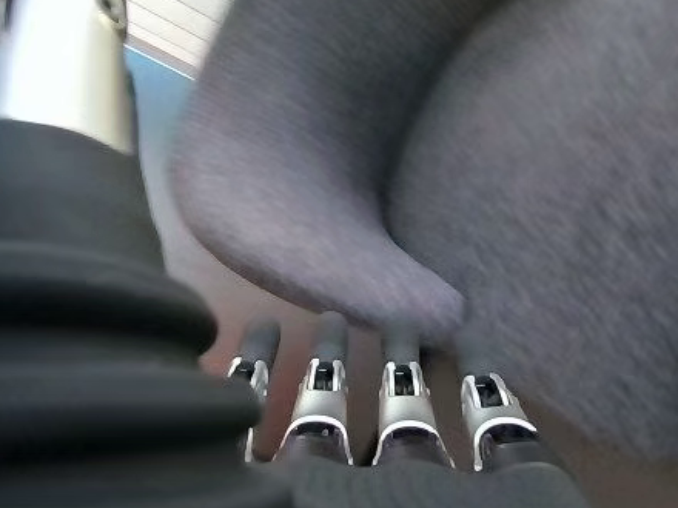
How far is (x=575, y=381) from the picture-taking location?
41.9 centimetres

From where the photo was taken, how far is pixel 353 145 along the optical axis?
83.7cm

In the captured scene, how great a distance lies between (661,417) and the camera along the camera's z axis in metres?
0.401

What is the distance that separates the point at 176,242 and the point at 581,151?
2.516ft

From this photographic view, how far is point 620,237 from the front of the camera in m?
0.408

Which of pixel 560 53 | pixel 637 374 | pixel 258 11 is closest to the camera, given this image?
pixel 637 374

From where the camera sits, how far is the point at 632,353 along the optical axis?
39.4 centimetres

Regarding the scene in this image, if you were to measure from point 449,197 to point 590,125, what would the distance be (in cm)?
20.6

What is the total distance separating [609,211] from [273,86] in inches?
23.16

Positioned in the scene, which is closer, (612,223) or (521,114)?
(612,223)

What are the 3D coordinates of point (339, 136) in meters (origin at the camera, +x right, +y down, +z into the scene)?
(0.001, -0.207, 0.831)

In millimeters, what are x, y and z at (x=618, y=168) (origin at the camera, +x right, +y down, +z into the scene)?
(249, -77, 428)

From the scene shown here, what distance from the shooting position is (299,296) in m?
0.581

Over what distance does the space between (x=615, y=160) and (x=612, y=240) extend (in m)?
0.077

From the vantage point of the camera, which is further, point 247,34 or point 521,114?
point 247,34

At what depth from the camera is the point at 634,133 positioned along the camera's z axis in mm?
425

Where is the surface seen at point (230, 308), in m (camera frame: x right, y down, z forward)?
(-0.232, 0.116, 1.050)

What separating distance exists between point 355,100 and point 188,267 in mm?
477

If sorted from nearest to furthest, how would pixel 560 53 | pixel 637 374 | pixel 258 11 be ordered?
pixel 637 374 < pixel 560 53 < pixel 258 11

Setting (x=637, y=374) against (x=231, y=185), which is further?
(x=231, y=185)

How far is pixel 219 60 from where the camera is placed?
2.674ft

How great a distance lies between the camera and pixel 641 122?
0.422 metres

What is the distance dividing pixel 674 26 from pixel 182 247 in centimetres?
85.6
